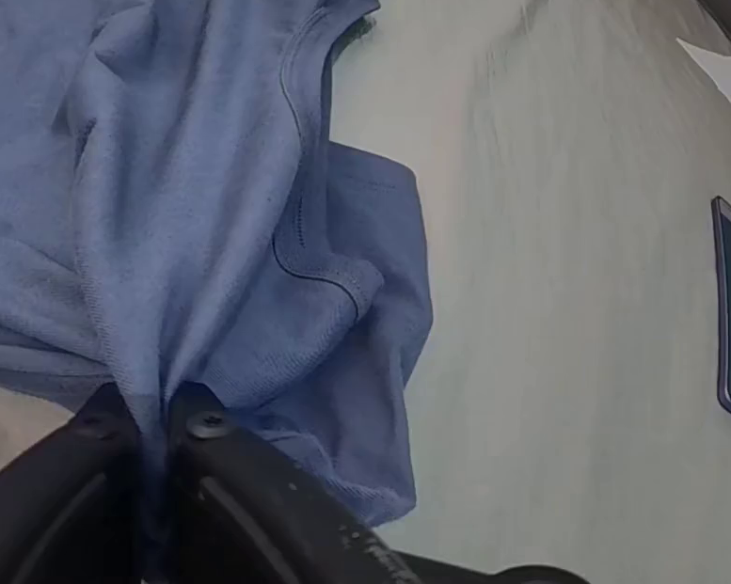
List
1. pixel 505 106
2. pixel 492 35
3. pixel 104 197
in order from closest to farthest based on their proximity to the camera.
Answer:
pixel 104 197 → pixel 505 106 → pixel 492 35

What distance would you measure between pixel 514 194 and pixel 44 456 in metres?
0.254

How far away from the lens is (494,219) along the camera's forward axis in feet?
0.873

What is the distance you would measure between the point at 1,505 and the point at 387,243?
0.174m

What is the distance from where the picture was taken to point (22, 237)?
15.5 cm

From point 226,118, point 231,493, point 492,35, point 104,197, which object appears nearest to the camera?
point 231,493

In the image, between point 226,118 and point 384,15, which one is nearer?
point 226,118

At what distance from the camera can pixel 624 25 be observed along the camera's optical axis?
47.0 cm

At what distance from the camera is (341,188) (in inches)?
8.98

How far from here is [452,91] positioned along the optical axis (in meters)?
0.304

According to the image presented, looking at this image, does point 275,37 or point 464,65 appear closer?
point 275,37

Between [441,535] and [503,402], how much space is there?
0.060 metres

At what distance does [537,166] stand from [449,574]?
26.3cm

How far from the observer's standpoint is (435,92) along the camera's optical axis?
29.8cm

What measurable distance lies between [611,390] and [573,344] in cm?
3.0

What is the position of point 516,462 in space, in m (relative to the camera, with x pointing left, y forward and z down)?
(-0.064, 0.213, 0.069)

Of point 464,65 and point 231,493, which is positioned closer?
point 231,493

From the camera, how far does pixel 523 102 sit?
325 millimetres

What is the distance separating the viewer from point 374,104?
0.904 feet

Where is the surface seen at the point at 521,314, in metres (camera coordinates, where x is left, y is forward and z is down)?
(-0.072, 0.246, 0.012)

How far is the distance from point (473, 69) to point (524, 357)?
18.8 centimetres

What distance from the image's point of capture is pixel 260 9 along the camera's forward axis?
237 mm

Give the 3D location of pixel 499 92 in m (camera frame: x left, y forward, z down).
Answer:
(-0.090, 0.322, -0.117)
